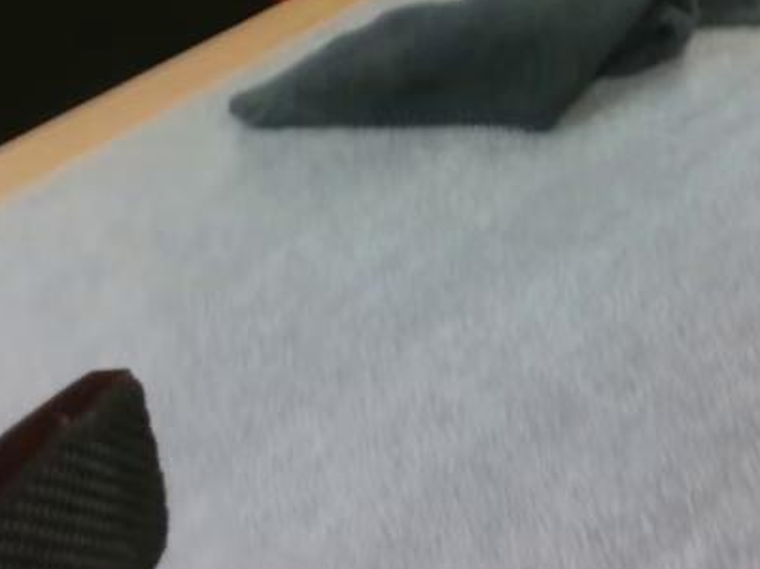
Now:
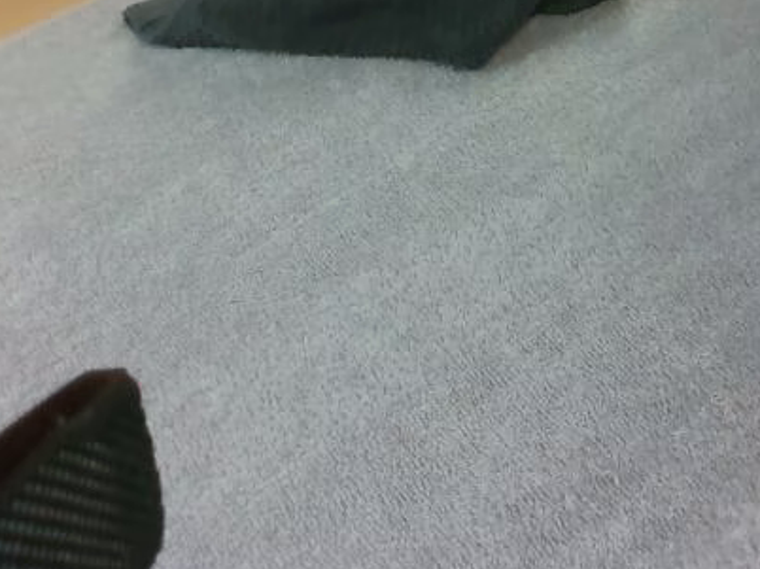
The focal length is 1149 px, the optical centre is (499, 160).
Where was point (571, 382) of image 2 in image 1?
[644, 415]
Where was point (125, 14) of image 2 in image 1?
[230, 102]
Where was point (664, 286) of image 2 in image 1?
[728, 322]
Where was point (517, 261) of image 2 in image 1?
[589, 306]
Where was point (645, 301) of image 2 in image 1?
[711, 337]
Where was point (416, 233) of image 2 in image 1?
[496, 285]
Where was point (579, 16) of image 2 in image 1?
[640, 77]
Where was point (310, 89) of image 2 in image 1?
[395, 160]
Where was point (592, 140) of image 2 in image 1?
[656, 191]
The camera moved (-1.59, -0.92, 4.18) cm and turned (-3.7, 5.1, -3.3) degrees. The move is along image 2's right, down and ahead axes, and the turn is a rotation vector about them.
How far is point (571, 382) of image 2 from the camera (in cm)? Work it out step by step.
Match in image 1: (644, 415)
Lens distortion: small
Corrected for the turn = (644, 415) rotated by (3.7, -5.1, 3.3) degrees = (527, 342)
Disparity in x = 527 - 571 = -44 px
Pixels from centre = 527 - 499 = 28 px
Depth = (focal length * move right - pixels from centre * move ahead) / disparity = (1149 * (-1.59) - 28 * 4.18) / (-44) = (-1826.91 - 117.04) / (-44) = -1943.95 / (-44) = 44.2 cm
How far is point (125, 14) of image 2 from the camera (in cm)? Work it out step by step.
Match in image 1: (230, 102)
Lens distortion: small
Corrected for the turn = (230, 102) rotated by (3.7, -5.1, 3.3) degrees = (124, 6)
Disparity in y = 6 - 14 = -8 px, too small to triangulate
Estimated depth ≈ 59.2 cm
